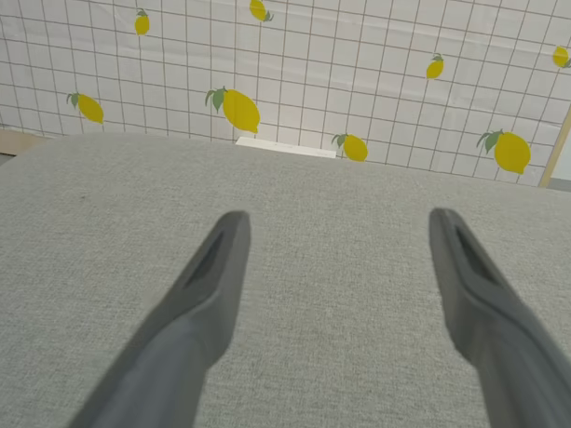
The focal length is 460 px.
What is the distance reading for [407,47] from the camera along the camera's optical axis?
33.33 inches

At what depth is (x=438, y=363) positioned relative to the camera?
248mm

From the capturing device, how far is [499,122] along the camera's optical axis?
2.934 ft

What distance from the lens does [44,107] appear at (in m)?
1.044

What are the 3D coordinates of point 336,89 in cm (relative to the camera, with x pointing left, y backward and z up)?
(-10.6, -91.3, 25.7)

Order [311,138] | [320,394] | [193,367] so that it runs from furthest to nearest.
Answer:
[311,138] → [320,394] → [193,367]

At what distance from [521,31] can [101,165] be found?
2.543 ft

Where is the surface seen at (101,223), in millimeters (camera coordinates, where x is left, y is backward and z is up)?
(135, -344, -7)

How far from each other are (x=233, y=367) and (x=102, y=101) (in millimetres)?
914

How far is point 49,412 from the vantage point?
8.76 inches

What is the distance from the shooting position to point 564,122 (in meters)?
0.871

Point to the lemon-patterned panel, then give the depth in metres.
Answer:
(286, 31), 0.865 metres

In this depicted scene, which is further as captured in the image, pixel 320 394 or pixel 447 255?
pixel 320 394

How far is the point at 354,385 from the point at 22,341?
0.587 feet

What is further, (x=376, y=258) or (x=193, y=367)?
(x=376, y=258)

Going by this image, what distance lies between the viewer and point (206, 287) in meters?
0.086

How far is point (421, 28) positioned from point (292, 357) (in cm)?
76.3

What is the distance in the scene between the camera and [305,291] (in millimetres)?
290
